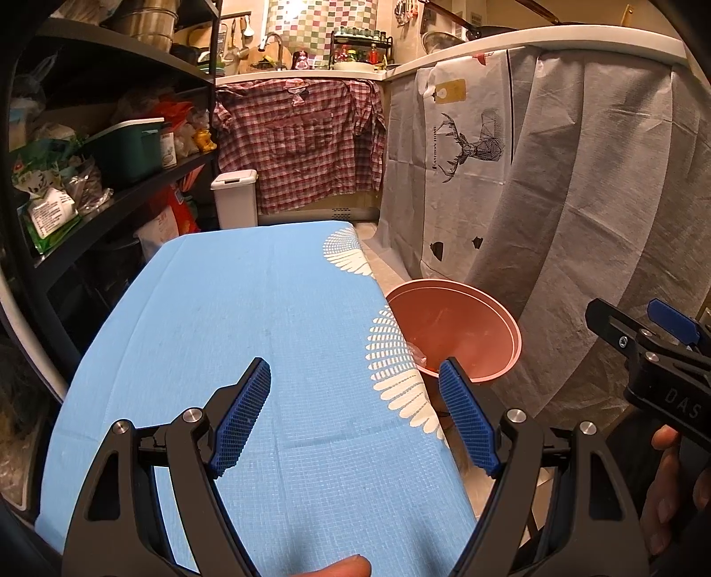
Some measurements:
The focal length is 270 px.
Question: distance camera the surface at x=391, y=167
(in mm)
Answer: 1117 millimetres.

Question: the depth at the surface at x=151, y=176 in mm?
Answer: Approximately 547 millimetres.

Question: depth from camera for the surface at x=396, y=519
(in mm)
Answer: It's roughly 161 millimetres from the lens.

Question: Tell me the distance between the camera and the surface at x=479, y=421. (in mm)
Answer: The camera is 74 millimetres from the surface at x=479, y=421.

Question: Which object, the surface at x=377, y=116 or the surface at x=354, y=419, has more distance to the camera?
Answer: The surface at x=377, y=116 is farther.

